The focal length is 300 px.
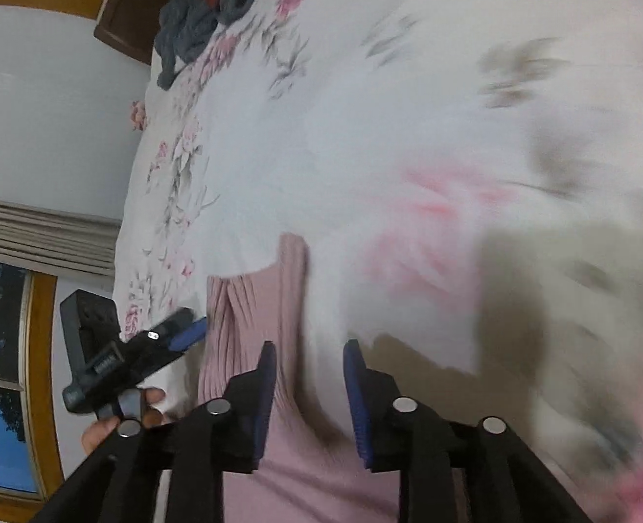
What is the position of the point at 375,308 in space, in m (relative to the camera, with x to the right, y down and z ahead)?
(0.026, 0.023, 0.144)

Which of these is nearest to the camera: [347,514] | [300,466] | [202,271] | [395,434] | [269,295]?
[395,434]

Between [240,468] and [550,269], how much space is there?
111 mm

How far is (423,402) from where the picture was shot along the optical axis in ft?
0.37

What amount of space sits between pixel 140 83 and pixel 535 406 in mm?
1981

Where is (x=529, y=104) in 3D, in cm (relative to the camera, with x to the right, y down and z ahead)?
(8.6, -6.5, 8.9)

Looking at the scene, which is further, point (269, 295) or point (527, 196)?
point (269, 295)

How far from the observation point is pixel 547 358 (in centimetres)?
7.8

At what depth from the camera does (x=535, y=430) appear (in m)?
0.07

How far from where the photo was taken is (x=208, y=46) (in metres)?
0.55

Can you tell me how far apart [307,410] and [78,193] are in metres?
1.64

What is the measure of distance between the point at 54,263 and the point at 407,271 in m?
1.52

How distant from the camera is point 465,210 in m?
0.11

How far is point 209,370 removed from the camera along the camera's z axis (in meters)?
0.23

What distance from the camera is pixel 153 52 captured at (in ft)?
2.87

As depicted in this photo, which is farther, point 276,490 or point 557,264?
point 276,490

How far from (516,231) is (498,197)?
1.6 cm

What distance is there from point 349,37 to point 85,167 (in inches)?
65.60

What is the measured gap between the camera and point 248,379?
8.3 centimetres

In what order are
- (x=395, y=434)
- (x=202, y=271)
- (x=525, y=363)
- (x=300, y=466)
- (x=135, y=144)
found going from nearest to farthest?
(x=395, y=434) → (x=525, y=363) → (x=300, y=466) → (x=202, y=271) → (x=135, y=144)

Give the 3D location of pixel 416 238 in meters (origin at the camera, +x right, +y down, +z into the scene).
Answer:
(0.043, -0.011, 0.131)

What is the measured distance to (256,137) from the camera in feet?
0.95

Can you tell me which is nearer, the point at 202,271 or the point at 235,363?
the point at 235,363
